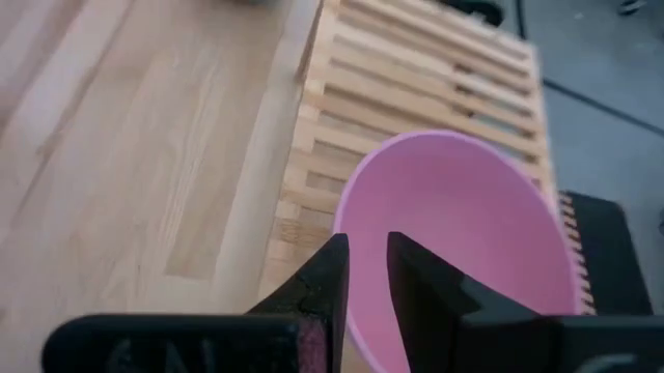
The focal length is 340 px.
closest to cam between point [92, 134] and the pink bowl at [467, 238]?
The pink bowl at [467, 238].

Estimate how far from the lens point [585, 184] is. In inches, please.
It's roughly 76.6in from the lens.

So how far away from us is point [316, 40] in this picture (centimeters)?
Looks like 28.2cm.

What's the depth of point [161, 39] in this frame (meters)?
I'd estimate 0.425m.

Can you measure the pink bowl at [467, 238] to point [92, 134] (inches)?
It comes to 15.3in.

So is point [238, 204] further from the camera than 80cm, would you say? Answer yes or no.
No.

